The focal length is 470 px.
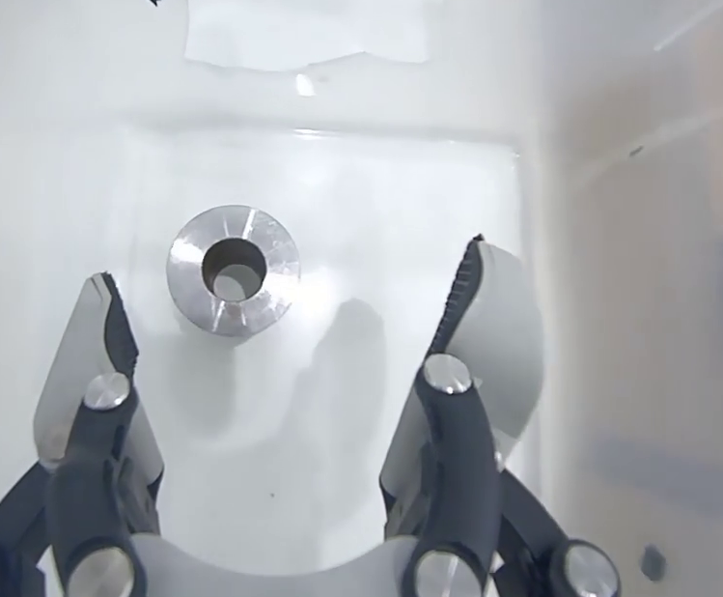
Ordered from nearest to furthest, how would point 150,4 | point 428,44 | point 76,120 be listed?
1. point 150,4
2. point 428,44
3. point 76,120

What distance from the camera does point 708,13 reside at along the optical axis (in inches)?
4.91

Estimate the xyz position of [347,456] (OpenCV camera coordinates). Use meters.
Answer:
(-0.007, 0.061, 0.182)

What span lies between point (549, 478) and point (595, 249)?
0.091m

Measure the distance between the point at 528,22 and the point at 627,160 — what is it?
0.188 feet

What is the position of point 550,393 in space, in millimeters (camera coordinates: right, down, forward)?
(74, 38, 195)

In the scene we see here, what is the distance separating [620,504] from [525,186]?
124mm

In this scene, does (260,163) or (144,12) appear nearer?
(144,12)

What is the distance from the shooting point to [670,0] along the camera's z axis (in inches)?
4.94

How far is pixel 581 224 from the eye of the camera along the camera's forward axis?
0.593 ft

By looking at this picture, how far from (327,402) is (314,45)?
5.00 inches

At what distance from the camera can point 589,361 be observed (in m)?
0.176

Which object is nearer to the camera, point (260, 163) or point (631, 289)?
point (631, 289)

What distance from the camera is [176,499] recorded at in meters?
0.165

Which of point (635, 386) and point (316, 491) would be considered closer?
point (635, 386)

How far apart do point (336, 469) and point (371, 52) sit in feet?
0.489

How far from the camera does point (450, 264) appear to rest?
19.7cm

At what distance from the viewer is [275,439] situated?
176 millimetres

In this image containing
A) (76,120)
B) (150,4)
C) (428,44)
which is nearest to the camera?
(150,4)

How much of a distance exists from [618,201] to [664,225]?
2.1cm

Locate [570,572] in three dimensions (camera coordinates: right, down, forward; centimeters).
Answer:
(3.1, 4.1, 7.5)

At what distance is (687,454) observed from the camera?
13.6cm

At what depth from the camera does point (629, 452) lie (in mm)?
156
